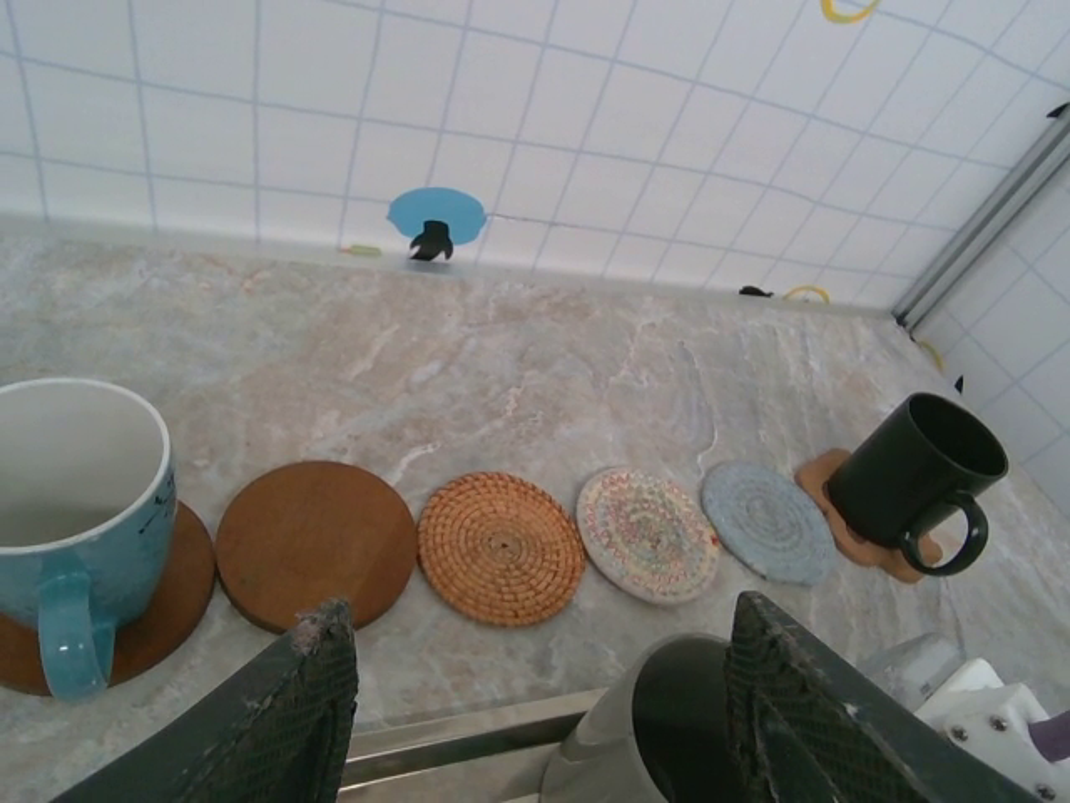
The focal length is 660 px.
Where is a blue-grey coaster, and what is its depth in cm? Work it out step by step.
Pixel: (766, 522)
Endpoints: (712, 466), (823, 577)
Size in the image = √((823 − 712)² + (577 − 466)²) = 157 px
Actual size ≈ 11.1 cm
Distance from the camera = focal length × actual size / size in the image = 660 × 11.1 / 157 = 46.7 cm
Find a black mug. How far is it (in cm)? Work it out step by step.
Pixel: (913, 475)
Endpoints: (877, 546), (986, 426)
Size in the image = √((986 − 877)² + (546 − 426)²) = 162 px
Actual size ≈ 12.1 cm
Distance from the camera = focal length × actual size / size in the image = 660 × 12.1 / 162 = 49.3 cm
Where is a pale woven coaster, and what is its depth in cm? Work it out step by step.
Pixel: (647, 534)
Endpoints: (588, 478), (702, 591)
Size in the image = √((702 − 588)² + (591 − 478)²) = 161 px
Actual size ≈ 10.6 cm
Distance from the camera = focal length × actual size / size in the image = 660 × 10.6 / 161 = 43.5 cm
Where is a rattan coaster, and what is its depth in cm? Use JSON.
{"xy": [499, 547], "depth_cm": 40.7}
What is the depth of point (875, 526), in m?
0.497
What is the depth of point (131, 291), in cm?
46.6
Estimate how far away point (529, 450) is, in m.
0.476
